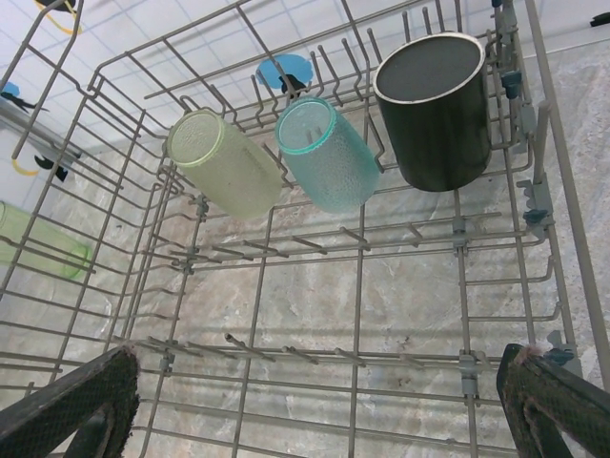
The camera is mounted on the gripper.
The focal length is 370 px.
Prompt: wrist camera: gripper needs up or down to point at the black mug located at (439, 111)? Answer in a sentence.
Response: For pointing at the black mug located at (439, 111), the required shift in the wrist image is up.

Prompt: how much distance between gripper fingers and the teal cup located at (328, 168)
I need it in millimeters. Answer in a sentence.
Response: The teal cup located at (328, 168) sits 236 mm from the gripper's fingertips.

Prompt: Please find the distance between the pale green cup located at (229, 162) and the gripper's fingertips. I need it in millimeters. Answer in a sentence.
Response: The Euclidean distance from the gripper fingertips to the pale green cup located at (229, 162) is 273 mm.

Prompt: Suppose you drive the end effector forward by 330 mm. Would you still come up short of the black mug located at (439, 111)?
Response: no

Prompt: how far left-right is the black mug located at (439, 111) relative to the hand
I need it in millimeters. Answer in a sentence.
Response: The side-to-side move that centers the gripper on the black mug located at (439, 111) is 87 mm to the right.

